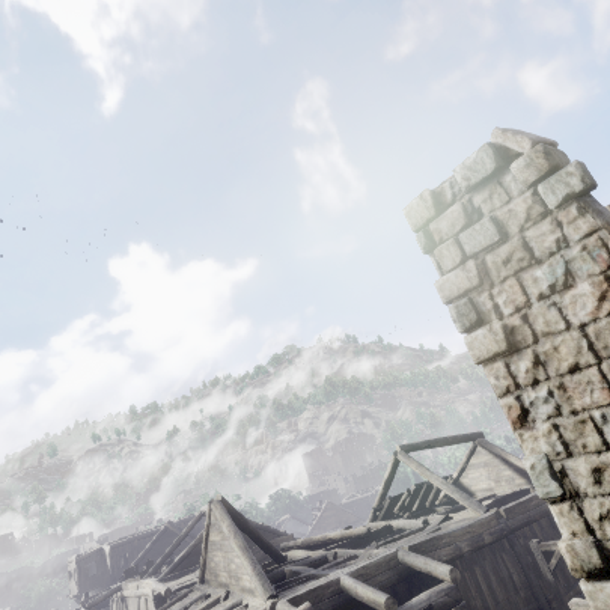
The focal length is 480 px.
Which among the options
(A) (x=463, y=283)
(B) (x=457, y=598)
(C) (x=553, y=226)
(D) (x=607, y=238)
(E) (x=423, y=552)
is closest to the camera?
(D) (x=607, y=238)

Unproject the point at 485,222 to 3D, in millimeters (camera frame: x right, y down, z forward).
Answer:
(2290, -1097, 6207)

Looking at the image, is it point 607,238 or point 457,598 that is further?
point 457,598

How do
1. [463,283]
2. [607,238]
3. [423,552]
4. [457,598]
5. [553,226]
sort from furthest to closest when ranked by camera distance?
1. [423,552]
2. [457,598]
3. [463,283]
4. [553,226]
5. [607,238]

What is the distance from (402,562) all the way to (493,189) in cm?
1447

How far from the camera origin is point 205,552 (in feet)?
69.2

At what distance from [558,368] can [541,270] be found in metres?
1.13

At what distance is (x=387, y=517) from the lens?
89.0ft

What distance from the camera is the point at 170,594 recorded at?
26.0 metres

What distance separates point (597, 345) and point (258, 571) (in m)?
14.3

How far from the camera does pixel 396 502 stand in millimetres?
26480

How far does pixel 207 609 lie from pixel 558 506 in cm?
1610

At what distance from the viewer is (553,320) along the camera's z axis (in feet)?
18.8

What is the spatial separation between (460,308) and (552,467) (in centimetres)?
208

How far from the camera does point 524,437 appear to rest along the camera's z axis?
6.09 m

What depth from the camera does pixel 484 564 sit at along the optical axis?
18.3m

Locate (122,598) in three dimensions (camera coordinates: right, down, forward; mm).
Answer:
(-12627, 19876, 34543)

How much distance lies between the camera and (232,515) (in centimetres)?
2025

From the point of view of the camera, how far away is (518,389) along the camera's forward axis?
240 inches

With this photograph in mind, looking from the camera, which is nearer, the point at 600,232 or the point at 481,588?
the point at 600,232

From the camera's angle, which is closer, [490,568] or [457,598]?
[457,598]

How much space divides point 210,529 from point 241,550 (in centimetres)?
363

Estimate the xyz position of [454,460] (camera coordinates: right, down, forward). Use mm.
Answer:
(23493, 24100, 81072)
